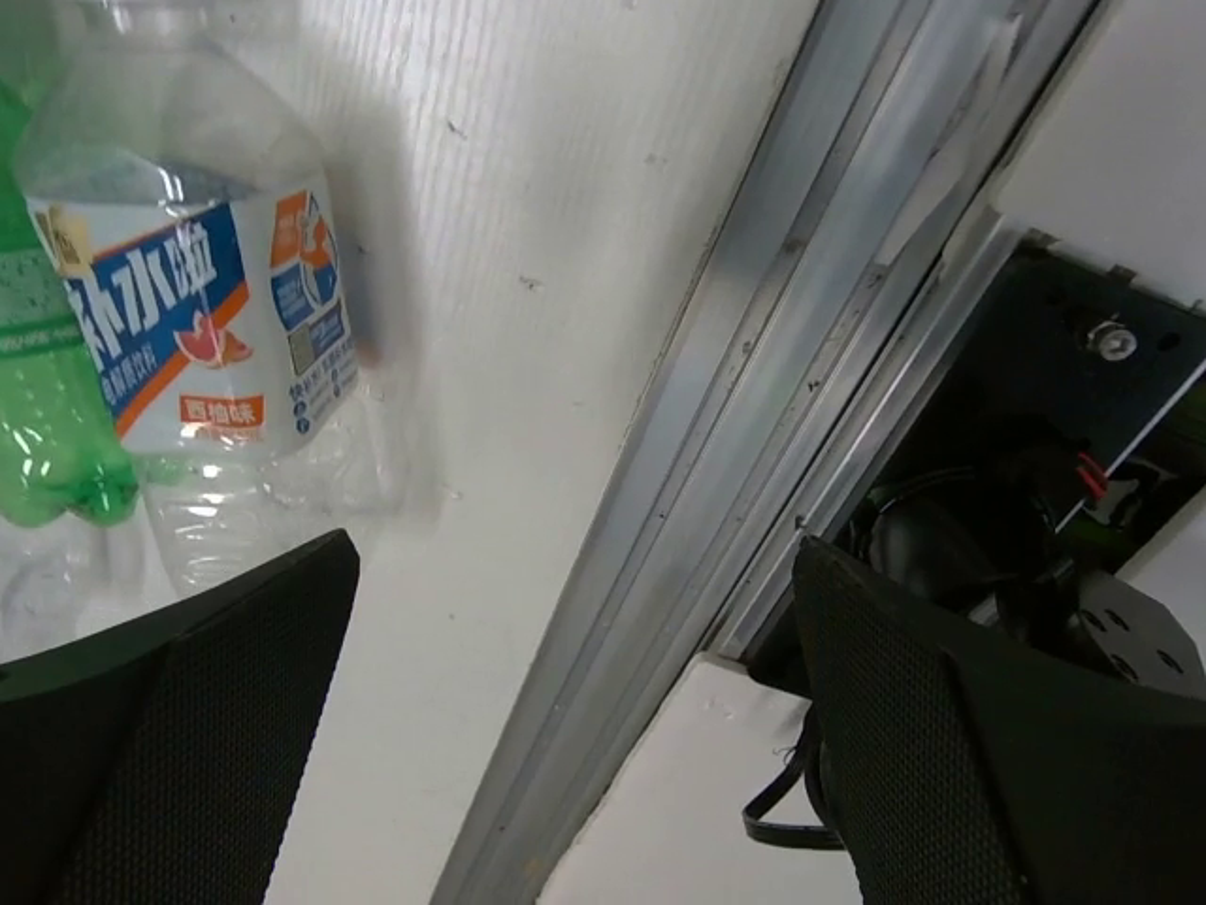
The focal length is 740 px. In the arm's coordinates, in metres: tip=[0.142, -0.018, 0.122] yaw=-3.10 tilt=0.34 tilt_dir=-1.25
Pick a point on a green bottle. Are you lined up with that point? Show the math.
Green bottle: pixel (65, 462)
Where the gripper would land: (621, 330)
Gap right in the picture ≈ -0.176 m
Gap up in the picture ≈ -0.033 m
Picture right, in the arm's axes = (cos(yaw), sin(yaw)) = (cos(-3.10), sin(-3.10)) = (-0.999, -0.042)
Picture up, in the arm's axes = (-sin(yaw), cos(yaw)) = (0.042, -0.999)
Move = gap right × picture right + gap up × picture up = -0.176 × (-0.999, -0.042) + (-0.033) × (0.042, -0.999) = (0.174, 0.040) m
New position = tip + move = (0.142, -0.018) + (0.174, 0.040) = (0.316, 0.022) m
Length of the move = √(0.174² + 0.040²) = 0.179 m
Lined up (within 0.02 m)? 0.179 ≥ 0.02, so no
